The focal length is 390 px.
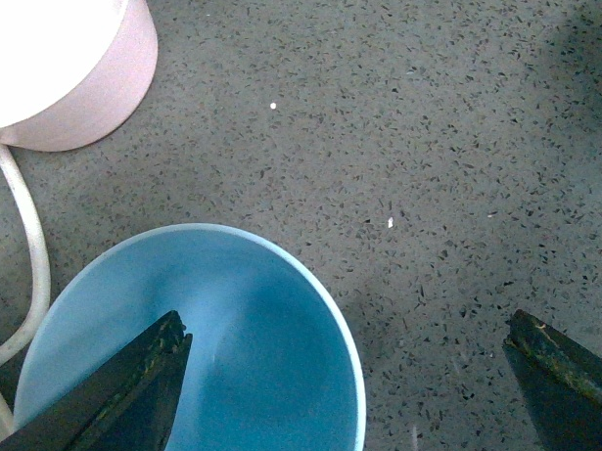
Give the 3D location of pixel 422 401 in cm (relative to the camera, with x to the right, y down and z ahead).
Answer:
(4.8, 6.9, 15.1)

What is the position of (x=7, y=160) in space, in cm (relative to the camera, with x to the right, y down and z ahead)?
(-14.8, -3.3, 19.7)

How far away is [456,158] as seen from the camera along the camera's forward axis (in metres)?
0.172

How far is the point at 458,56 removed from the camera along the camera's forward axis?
0.184 meters

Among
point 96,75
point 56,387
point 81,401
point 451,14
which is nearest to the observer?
point 81,401

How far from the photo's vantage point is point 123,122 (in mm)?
202

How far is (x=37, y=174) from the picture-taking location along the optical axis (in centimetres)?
20.2

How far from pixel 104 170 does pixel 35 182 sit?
0.125 feet

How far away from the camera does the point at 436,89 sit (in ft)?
0.595

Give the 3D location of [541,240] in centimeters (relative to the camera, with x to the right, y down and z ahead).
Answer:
(9.9, 0.6, 15.9)

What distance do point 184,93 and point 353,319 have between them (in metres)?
0.140

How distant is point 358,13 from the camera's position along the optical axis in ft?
0.648

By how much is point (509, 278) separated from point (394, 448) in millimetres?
82

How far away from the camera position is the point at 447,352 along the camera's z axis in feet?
0.505

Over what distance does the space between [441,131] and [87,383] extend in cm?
16.3

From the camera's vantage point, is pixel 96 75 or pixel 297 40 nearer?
pixel 96 75

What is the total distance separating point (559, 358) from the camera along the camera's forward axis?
78 millimetres

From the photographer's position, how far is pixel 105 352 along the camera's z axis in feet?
0.349

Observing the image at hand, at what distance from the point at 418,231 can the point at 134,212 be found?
0.436ft

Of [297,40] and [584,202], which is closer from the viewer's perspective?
[584,202]

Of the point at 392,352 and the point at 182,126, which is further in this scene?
the point at 182,126

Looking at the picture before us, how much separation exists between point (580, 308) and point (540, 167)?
0.060 meters

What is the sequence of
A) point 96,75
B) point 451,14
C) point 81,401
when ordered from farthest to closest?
point 451,14, point 96,75, point 81,401
